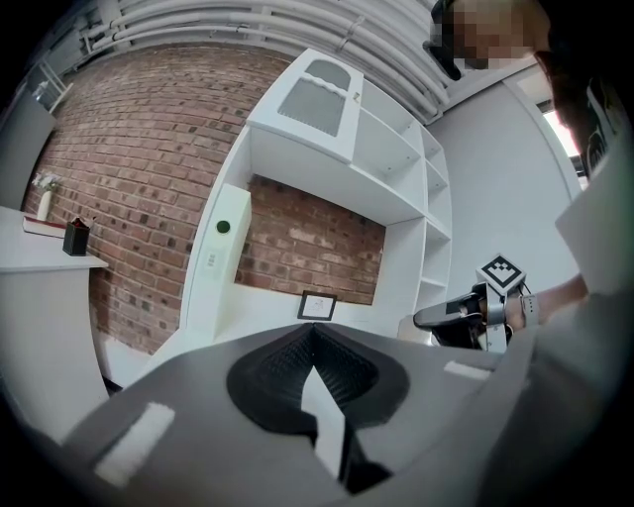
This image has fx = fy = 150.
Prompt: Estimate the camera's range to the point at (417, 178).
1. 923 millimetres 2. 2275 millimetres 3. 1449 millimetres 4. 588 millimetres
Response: 4. 588 millimetres

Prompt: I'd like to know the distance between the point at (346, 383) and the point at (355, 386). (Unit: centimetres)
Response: 0.8 centimetres

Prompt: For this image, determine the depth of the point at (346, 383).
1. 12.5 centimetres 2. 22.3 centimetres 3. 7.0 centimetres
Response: 3. 7.0 centimetres

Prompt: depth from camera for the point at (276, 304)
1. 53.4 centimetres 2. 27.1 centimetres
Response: 1. 53.4 centimetres

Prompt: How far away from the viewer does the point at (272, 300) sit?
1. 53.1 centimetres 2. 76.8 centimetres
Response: 1. 53.1 centimetres

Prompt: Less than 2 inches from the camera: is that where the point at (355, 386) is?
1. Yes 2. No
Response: 2. No

